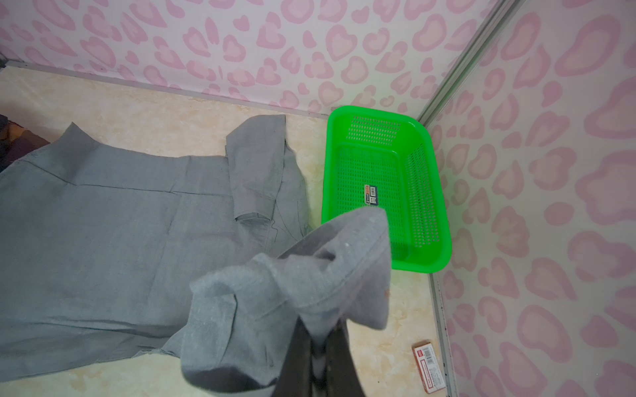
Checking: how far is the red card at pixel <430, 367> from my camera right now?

42.4 cm

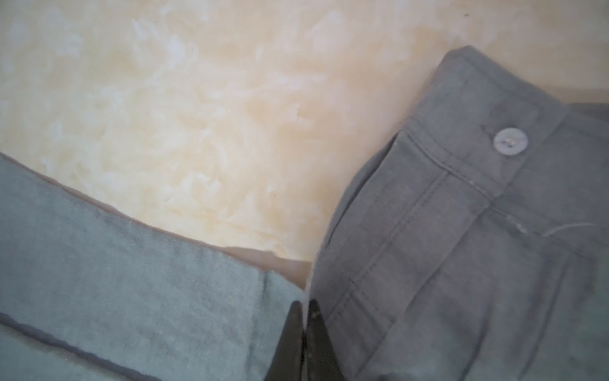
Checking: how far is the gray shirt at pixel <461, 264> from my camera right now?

11.2 cm

